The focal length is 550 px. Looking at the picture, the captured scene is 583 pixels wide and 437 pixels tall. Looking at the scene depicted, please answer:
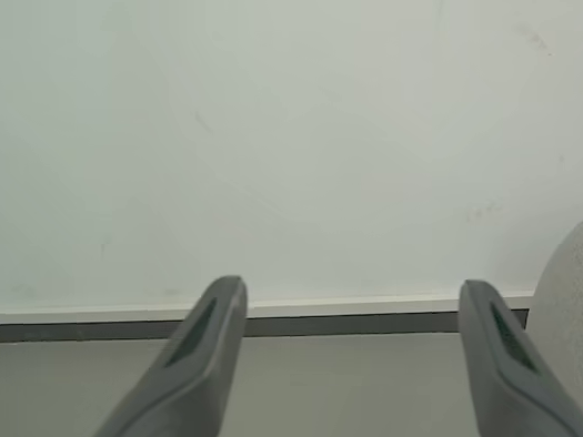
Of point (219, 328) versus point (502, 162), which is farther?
point (502, 162)

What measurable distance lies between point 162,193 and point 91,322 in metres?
0.295

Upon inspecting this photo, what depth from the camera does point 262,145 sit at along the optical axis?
2.455 ft

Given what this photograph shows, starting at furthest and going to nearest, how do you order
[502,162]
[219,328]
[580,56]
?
[502,162] > [580,56] > [219,328]

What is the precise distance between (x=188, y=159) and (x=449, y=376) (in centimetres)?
47.9

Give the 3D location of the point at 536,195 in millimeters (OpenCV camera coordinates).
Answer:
(325, -32, 693)

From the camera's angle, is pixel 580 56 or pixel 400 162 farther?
pixel 400 162

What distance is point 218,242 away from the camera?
83.8 centimetres

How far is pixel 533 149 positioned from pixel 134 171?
54.6 cm

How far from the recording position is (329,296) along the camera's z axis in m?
0.843

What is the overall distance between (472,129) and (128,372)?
0.647 meters

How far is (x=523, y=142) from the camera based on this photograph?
0.666 metres

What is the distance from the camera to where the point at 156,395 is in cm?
8.0

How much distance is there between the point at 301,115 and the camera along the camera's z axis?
71.7cm

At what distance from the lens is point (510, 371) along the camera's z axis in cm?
7.7

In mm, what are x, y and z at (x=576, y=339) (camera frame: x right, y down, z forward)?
(208, 89, 371)

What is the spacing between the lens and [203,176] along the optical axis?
2.589ft

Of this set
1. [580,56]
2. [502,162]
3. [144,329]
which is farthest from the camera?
[144,329]

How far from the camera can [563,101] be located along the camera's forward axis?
63.2cm

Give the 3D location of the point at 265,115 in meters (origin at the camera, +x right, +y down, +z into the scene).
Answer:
(-0.032, -0.133, 0.728)

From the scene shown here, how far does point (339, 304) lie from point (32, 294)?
524 mm

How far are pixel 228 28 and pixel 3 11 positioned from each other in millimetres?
290

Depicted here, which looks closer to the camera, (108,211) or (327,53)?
(327,53)
